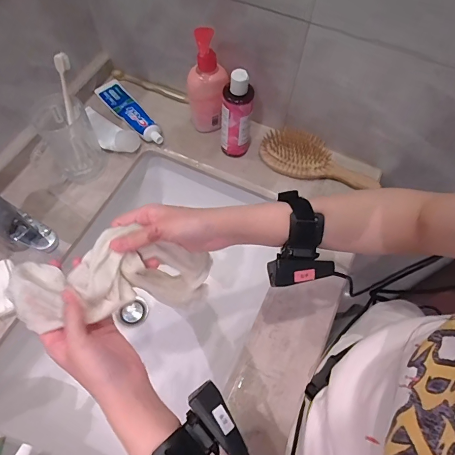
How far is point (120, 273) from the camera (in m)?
0.35
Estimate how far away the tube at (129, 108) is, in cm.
68.3
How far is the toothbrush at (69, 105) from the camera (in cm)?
54.9
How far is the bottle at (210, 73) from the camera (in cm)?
60.9
